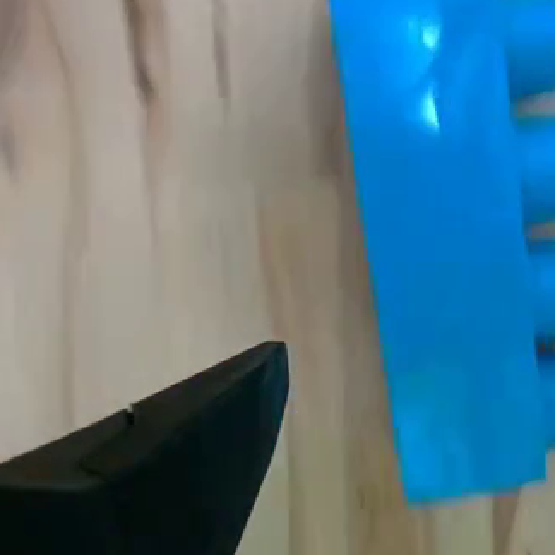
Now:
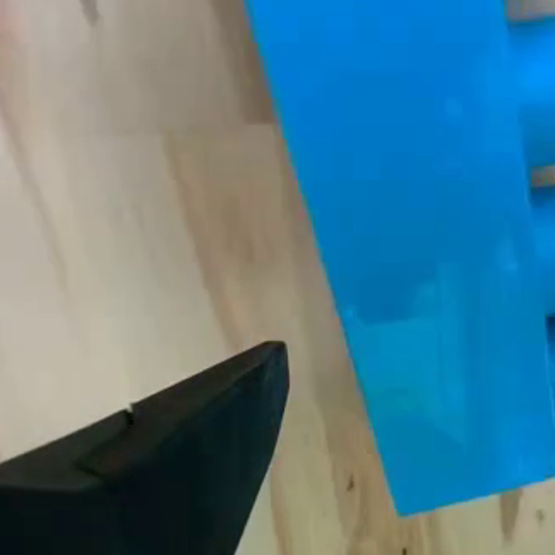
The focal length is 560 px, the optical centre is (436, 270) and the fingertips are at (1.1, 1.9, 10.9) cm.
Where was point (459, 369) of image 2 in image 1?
[465, 373]
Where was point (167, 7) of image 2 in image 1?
[276, 94]
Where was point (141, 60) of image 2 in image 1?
[251, 130]
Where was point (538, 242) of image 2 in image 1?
[530, 281]
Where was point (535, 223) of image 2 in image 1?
[528, 266]
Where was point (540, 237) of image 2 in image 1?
[532, 277]
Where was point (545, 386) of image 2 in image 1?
[533, 397]
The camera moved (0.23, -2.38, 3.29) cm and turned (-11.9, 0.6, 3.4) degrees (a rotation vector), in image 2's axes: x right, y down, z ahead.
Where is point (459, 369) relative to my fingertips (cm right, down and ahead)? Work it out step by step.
In image 1: (465, 373)
Lens distortion: small
Without the rotation = (465, 373) rotated by (11.9, -0.6, -3.4) degrees = (461, 254)
Disparity in y = 254 - 369 = -115 px
Pixels from centre = 254 - 270 = -16 px
Depth = (focal length * move down - pixels from centre * move ahead) / disparity = (560 * (-2.38) - (-16) * 3.29) / (-115) = (-1332.8 - (-52.64)) / (-115) = -1280.16 / (-115) = 11.1 cm
Right of the camera = (x - centre x) * depth / focal length = (459 - 436) * 11.1 / 560 = 0.5 cm
Down from the camera = (y - centre y) * depth / focal length = (369 - 270) * 11.1 / 560 = 2.0 cm
From the fingertips = (right, down, depth) - fingertips = (0.5, 2.0, 11.1) - (1.1, 1.9, 10.9) = (-0.6, 0.1, 0.2) cm
Between the fingers? yes
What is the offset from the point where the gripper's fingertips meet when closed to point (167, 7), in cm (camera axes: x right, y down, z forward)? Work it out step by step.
In image 1: (276, 94)
Lens distortion: small
Without the rotation = (276, 94) rotated by (11.9, -0.6, -3.4) degrees = (240, -34)
Disparity in x = 240 - 167 = 73 px
Pixels from centre = 240 - 436 = -196 px
Depth = (focal length * move right - pixels from centre * move ahead) / disparity = (560 * 0.23 - (-196) * 3.29) / 73 = (128.8 - (-644.84)) / 73 = 773.64 / 73 = 10.6 cm
Right of the camera = (x - centre x) * depth / focal length = (167 - 436) * 10.6 / 560 = -5.1 cm
Down from the camera = (y - centre y) * depth / focal length = (7 - 270) * 10.6 / 560 = -5.0 cm
From the fingertips = (right, down, depth) - fingertips = (-5.1, -5.0, 10.6) - (1.1, 1.9, 10.9) = (-6.2, -6.9, -0.3) cm
Between the fingers? no
